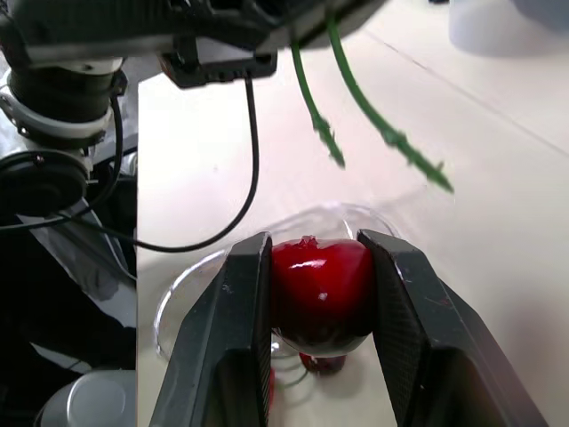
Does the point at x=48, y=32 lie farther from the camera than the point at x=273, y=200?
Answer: No.
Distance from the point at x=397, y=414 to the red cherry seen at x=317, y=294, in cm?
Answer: Around 2.8 cm.
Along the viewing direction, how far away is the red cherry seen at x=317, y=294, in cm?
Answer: Around 7.8 cm.
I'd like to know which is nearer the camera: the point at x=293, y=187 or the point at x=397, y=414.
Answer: The point at x=397, y=414.
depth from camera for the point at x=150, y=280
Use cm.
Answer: Around 32.3 cm.
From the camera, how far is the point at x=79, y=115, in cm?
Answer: Around 23.0 cm.
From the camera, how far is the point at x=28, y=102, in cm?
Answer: Around 21.6 cm.
